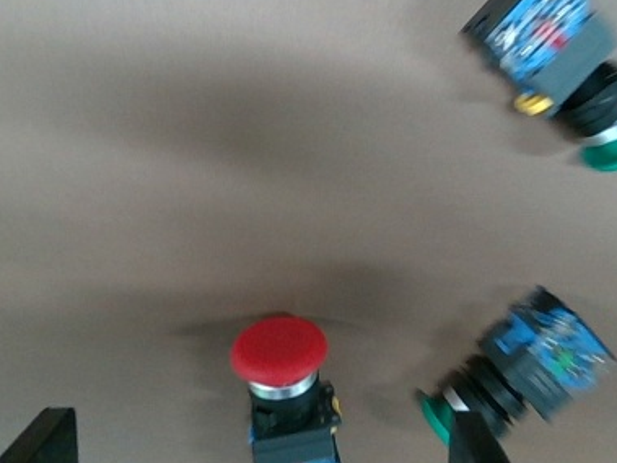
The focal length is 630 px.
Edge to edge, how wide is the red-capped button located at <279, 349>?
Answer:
Approximately 3.8 cm.
